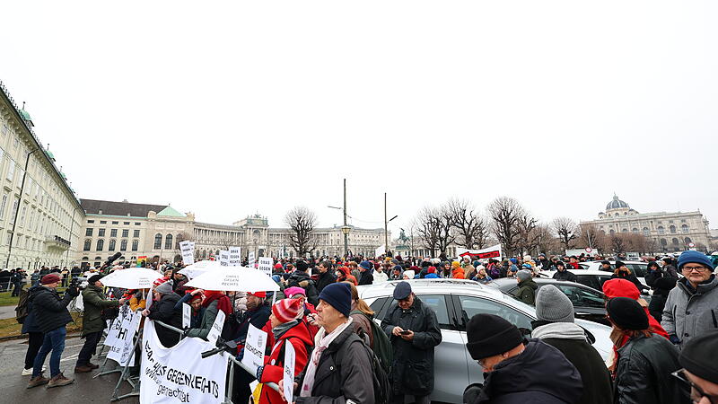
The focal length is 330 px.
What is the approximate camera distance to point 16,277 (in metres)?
22.1

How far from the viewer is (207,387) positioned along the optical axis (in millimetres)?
4105

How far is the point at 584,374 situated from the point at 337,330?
181 cm

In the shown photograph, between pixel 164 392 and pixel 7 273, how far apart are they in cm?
3108

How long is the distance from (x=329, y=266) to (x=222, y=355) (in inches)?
256

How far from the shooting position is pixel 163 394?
4637 millimetres

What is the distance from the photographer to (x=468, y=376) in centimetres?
464

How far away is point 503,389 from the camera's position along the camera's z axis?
5.73 ft

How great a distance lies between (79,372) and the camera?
7.30 meters

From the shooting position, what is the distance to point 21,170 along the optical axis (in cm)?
3638

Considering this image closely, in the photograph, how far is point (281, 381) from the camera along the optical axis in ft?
8.95

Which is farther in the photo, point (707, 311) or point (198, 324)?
point (198, 324)

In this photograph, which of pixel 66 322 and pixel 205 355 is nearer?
pixel 205 355

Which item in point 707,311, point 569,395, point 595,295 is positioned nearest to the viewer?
point 569,395

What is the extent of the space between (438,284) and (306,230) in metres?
49.8

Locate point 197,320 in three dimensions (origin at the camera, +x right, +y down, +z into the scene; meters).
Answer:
(-2.94, 2.16, 5.95)

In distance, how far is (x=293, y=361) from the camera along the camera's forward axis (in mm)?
2672

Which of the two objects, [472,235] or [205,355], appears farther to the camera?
[472,235]

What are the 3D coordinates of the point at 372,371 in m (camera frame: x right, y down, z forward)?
(0.10, 1.28, 2.47)

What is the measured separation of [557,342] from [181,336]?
222 inches

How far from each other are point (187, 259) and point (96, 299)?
4.22m

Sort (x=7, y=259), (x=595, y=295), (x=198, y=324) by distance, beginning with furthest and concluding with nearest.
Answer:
(x=7, y=259), (x=595, y=295), (x=198, y=324)

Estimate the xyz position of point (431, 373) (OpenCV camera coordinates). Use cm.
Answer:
(96, 227, 436)
